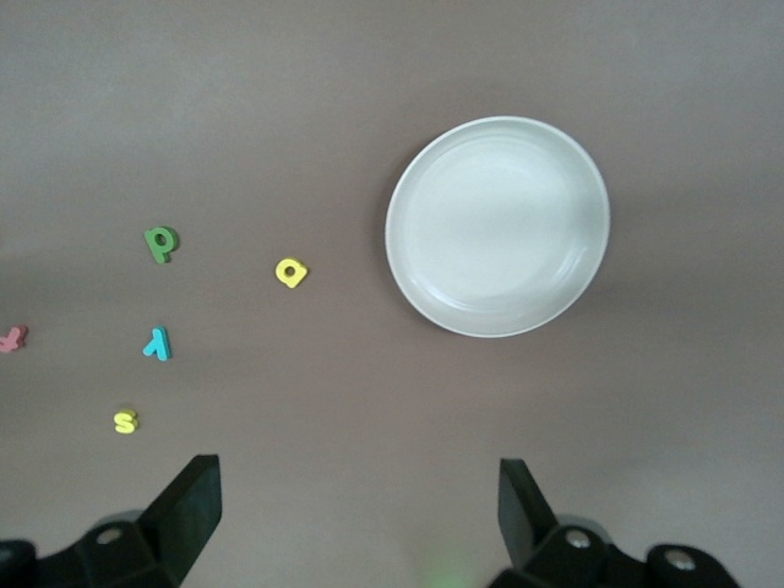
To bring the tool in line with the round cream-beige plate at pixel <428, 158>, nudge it right.
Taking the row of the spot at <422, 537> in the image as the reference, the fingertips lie above it.
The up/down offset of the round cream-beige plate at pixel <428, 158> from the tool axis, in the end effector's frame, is 148 millimeters up.
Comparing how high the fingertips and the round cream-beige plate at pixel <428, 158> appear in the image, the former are lower.
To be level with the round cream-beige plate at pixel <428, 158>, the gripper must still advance 261 millimeters.
